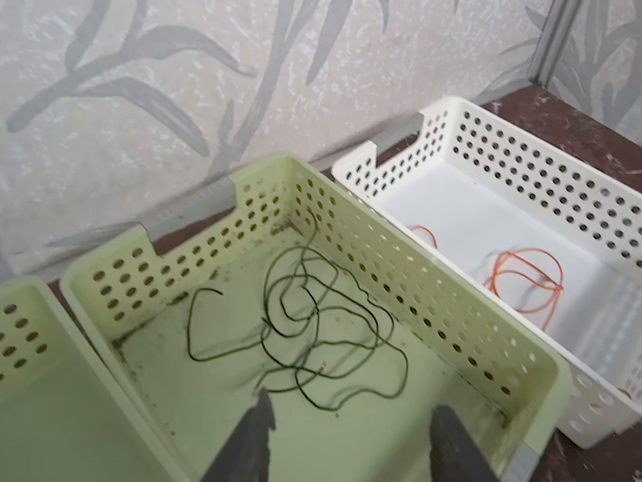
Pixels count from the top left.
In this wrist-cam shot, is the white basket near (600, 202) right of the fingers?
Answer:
yes
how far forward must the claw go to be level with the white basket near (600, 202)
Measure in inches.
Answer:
about 12.7 inches
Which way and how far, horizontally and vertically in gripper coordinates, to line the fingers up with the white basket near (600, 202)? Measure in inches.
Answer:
right: 10.1 inches, then down: 4.9 inches
